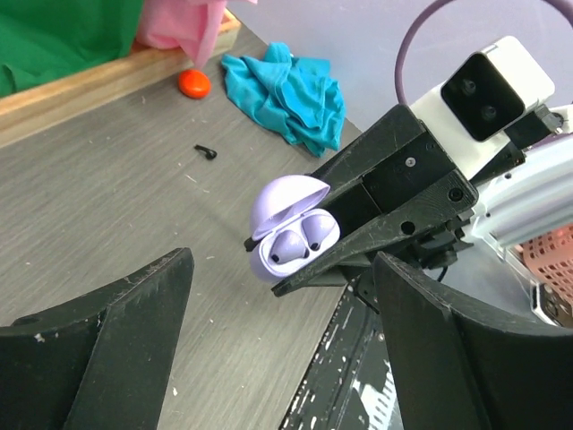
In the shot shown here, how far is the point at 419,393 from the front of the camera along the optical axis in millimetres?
98

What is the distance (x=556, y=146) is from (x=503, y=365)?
38.5 centimetres

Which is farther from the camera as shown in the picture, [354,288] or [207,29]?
[354,288]

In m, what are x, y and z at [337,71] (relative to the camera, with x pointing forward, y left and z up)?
(0.721, -0.106, 0.299)

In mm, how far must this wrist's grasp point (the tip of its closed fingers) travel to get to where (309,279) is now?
33

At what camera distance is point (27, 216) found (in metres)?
0.35

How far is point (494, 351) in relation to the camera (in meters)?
0.06

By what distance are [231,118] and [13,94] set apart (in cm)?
28.3

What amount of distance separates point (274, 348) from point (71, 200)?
0.927ft

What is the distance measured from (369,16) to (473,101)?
1.756 feet

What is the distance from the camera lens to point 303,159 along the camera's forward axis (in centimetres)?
60.0

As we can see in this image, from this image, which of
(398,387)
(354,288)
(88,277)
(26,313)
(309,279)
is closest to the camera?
(398,387)

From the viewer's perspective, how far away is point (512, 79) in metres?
0.17

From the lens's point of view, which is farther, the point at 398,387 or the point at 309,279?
the point at 309,279

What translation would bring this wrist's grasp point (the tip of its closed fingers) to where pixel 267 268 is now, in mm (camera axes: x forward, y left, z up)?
(5, 6, -6)

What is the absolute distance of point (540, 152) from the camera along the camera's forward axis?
0.36 m

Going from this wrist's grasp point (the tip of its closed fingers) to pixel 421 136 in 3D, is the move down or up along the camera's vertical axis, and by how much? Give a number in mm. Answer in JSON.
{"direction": "up", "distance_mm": 64}

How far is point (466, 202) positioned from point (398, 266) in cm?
9.6

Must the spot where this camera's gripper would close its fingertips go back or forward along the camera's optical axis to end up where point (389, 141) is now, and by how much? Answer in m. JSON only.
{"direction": "forward", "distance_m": 0.050}

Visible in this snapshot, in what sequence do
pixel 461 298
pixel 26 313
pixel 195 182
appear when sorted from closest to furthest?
pixel 461 298, pixel 26 313, pixel 195 182

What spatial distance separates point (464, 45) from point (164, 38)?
1.617 feet

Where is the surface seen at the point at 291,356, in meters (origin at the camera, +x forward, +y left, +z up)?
(0.420, -0.006, -0.167)

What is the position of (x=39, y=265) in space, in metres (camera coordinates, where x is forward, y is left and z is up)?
(0.336, 0.239, -0.048)

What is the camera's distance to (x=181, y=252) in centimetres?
13.7

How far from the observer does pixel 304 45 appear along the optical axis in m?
0.72

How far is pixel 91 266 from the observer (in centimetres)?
35.8

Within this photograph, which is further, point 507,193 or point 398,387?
point 507,193
